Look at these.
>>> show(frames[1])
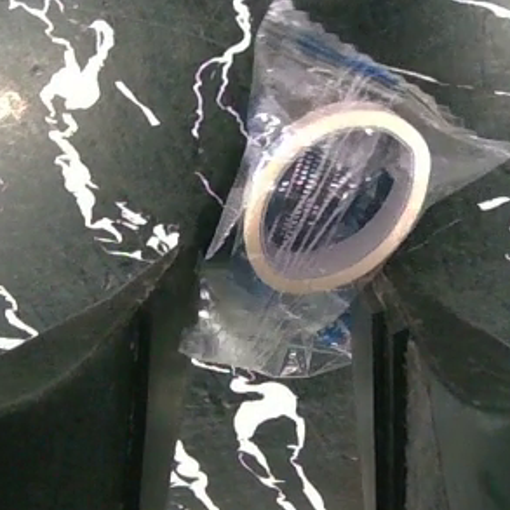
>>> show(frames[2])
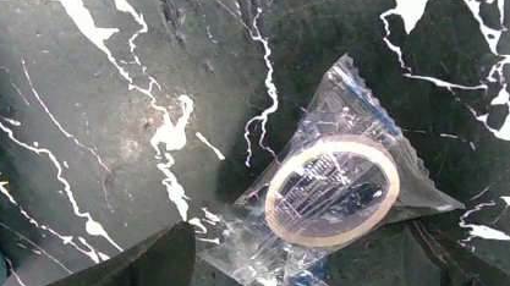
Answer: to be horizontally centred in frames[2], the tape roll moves left.
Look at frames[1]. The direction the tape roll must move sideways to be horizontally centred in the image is left.
